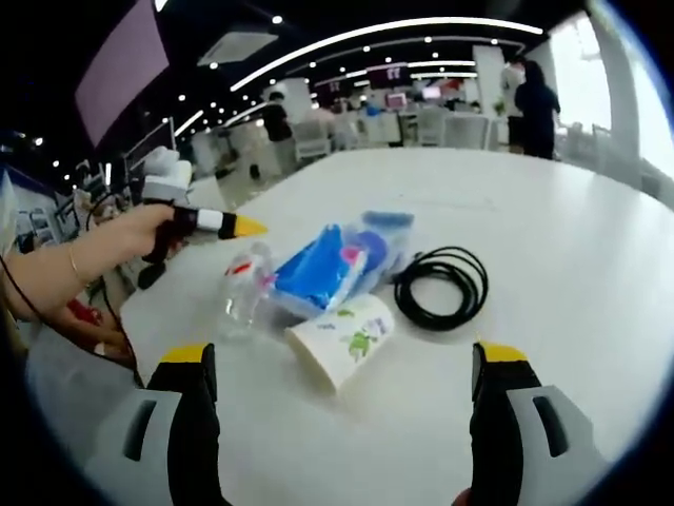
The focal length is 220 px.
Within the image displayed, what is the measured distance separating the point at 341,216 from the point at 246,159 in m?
4.888

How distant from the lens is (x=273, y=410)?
16.1cm

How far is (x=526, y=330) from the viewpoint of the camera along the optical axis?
0.533 feet

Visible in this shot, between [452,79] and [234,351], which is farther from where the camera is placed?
[452,79]

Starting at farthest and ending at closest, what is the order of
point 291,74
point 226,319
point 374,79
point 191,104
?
1. point 291,74
2. point 191,104
3. point 374,79
4. point 226,319

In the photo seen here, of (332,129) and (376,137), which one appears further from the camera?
(376,137)

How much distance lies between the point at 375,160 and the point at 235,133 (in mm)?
5008

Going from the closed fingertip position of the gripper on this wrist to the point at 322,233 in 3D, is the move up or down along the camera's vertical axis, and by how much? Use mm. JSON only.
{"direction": "up", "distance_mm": 75}

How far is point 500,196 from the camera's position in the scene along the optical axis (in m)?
0.400

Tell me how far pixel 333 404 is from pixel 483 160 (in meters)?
0.830

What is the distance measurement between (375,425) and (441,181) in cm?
54.3

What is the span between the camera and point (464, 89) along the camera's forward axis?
3472 mm

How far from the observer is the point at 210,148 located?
424.5cm

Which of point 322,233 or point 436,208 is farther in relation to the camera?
point 436,208

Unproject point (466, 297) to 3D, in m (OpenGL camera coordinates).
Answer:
(0.139, -0.054, -0.218)

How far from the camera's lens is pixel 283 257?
372 millimetres

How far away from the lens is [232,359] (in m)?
0.215

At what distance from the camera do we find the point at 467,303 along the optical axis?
21.1 centimetres

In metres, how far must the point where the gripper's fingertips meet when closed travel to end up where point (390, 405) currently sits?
0.085

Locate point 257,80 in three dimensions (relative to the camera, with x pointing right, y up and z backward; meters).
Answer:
(-1.982, 3.986, -3.912)

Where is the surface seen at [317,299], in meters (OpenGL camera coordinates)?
(-0.025, -0.053, -0.229)

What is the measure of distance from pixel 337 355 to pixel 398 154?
876 mm

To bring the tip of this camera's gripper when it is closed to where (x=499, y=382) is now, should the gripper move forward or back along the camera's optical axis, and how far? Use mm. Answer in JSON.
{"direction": "back", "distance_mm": 68}

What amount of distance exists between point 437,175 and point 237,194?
4.047m

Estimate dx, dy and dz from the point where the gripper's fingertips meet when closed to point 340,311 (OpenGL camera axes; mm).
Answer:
(-12, 4, -52)

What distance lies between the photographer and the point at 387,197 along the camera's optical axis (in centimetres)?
48.9

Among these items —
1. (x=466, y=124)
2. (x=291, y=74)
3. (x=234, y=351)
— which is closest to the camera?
(x=234, y=351)
